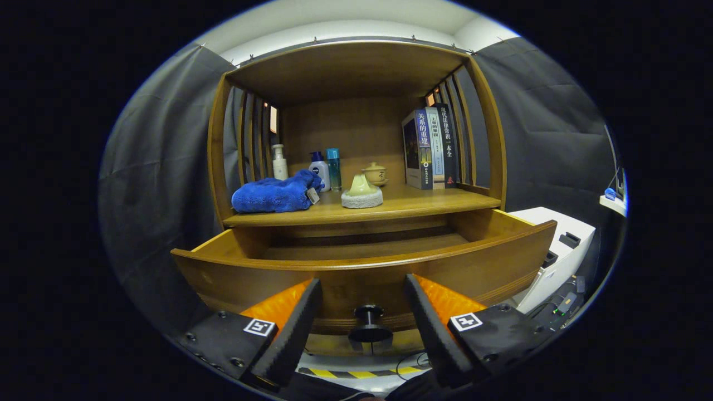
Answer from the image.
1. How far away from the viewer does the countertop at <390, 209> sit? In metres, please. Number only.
0.296
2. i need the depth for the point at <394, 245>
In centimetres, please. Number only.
42.4
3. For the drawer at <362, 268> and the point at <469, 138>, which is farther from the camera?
point at <469, 138>
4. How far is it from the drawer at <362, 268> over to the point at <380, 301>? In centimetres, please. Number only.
4.4
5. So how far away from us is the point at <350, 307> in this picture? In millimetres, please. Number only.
145
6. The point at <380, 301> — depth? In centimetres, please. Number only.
14.4
